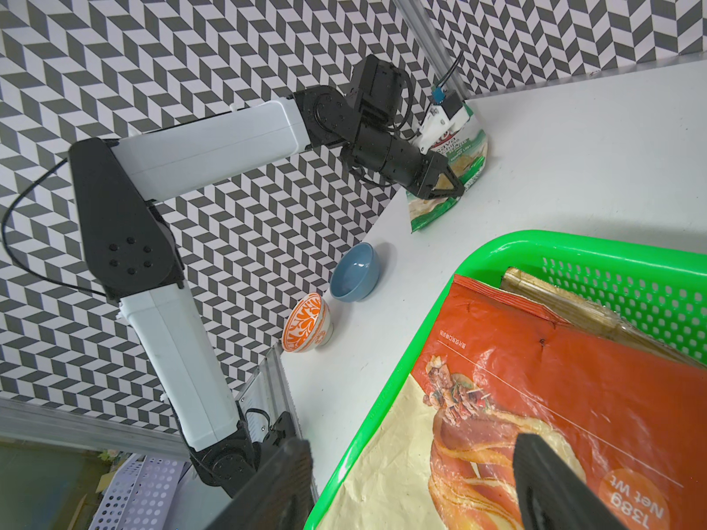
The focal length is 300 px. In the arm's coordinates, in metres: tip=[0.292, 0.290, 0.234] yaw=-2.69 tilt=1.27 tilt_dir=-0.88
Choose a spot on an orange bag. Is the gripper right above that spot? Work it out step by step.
Orange bag: at (655, 427)
Where the gripper would land: (575, 512)
Offset right in the picture ~ 0.069 m
Offset up in the picture ~ 0.019 m
Picture right, in the arm's axes = (cos(yaw), sin(yaw)) = (cos(-2.69), sin(-2.69)) = (-0.900, -0.436)
Picture up, in the arm's axes = (-sin(yaw), cos(yaw)) = (0.436, -0.900)
Move = offset right * picture right + offset up * picture up = 0.069 * (-0.900, -0.436) + 0.019 * (0.436, -0.900) = (-0.054, -0.047) m
New position = tip + move = (0.292, 0.290) + (-0.054, -0.047) = (0.238, 0.243) m
Distance to move = sqrt((-0.054)**2 + (-0.047)**2) = 0.072 m
Lined up (within 0.02 m)? 0.072 >= 0.02, so no
